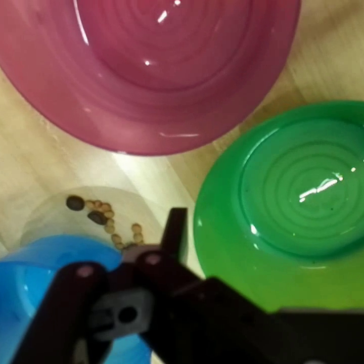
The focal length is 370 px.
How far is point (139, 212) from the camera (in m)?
0.215
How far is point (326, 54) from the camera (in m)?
0.172
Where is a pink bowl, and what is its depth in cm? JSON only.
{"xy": [151, 116], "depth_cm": 17.5}
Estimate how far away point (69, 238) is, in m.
0.217
